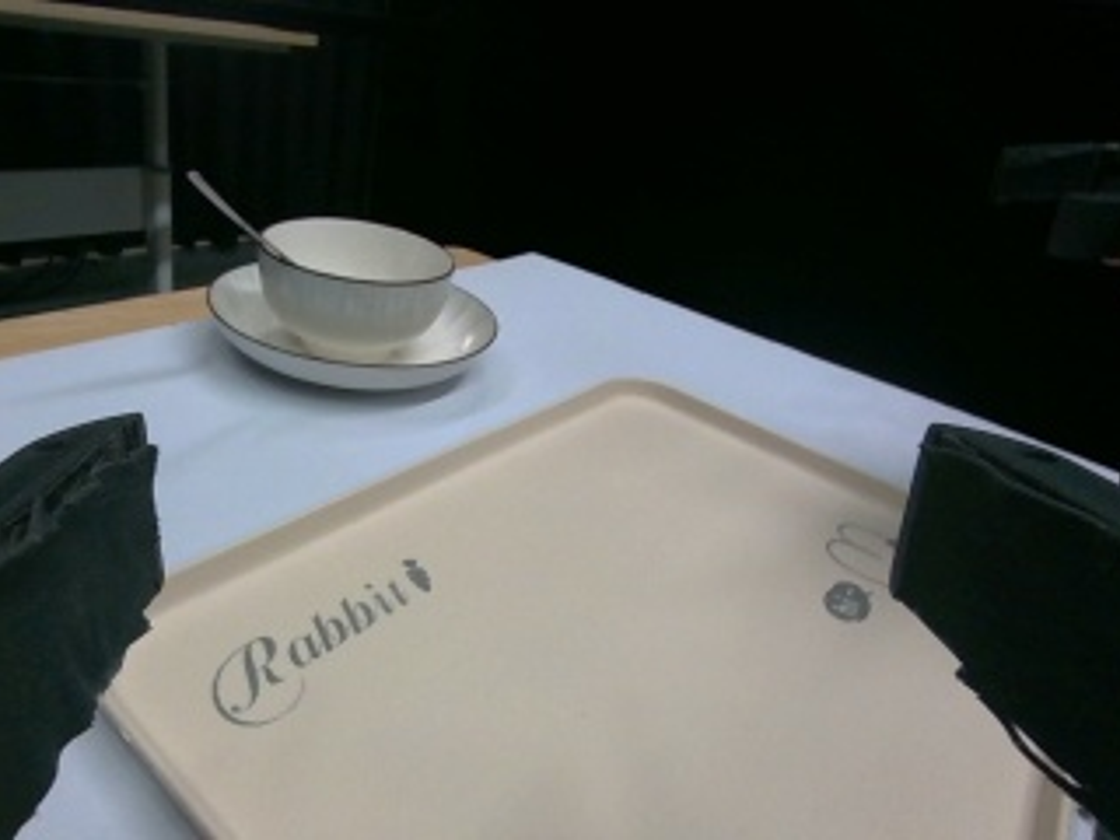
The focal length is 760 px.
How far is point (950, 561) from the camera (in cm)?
8.1
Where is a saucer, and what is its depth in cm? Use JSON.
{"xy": [327, 372], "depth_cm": 40.8}
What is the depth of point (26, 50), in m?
1.72
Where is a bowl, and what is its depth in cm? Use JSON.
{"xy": [358, 295], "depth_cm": 40.4}
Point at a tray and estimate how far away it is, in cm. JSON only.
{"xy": [575, 638], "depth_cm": 29.0}
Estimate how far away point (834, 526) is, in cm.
39.2
